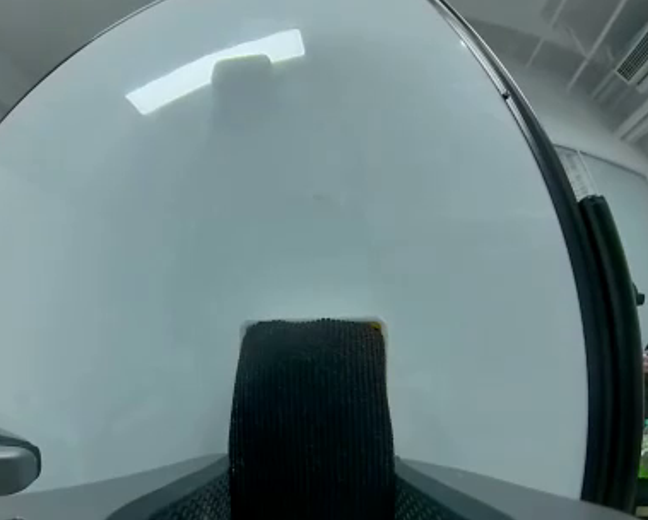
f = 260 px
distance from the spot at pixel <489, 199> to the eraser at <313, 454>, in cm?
15.2cm.
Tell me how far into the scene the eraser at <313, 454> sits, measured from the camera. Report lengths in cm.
7.3cm.
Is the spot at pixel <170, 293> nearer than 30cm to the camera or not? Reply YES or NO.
YES.
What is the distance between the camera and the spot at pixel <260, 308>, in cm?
12.2cm.
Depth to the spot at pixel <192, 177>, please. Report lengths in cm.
15.8cm.
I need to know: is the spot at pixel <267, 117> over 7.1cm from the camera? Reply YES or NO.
YES.
